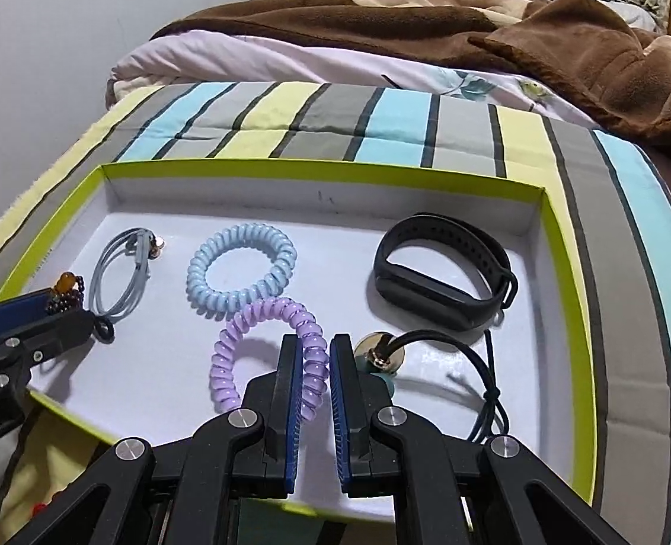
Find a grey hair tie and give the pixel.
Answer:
(125,272)

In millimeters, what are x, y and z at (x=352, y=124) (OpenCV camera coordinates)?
(14, -109, 254)

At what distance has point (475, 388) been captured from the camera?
0.443 feet

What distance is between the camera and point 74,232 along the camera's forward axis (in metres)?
0.192

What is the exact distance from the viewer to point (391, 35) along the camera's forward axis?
0.538 meters

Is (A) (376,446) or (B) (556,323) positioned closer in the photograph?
(A) (376,446)

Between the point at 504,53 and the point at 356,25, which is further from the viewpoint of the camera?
the point at 356,25

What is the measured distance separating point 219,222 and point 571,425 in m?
0.200

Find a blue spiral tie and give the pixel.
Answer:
(240, 266)

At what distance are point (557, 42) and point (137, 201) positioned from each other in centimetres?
62.6

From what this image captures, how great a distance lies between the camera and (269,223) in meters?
0.198

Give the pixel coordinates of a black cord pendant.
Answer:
(377, 349)

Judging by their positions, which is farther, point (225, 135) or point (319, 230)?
point (225, 135)

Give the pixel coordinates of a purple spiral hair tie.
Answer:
(249, 349)

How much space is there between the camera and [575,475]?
3.50 inches

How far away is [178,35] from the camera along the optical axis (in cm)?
53.6

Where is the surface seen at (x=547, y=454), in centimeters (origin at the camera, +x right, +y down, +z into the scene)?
(8.3, 7.1, 11.2)

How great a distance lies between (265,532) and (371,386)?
0.076m

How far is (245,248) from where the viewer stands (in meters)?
0.188

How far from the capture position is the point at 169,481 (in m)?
0.059

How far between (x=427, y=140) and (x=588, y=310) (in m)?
0.157

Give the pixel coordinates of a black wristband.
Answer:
(439, 269)
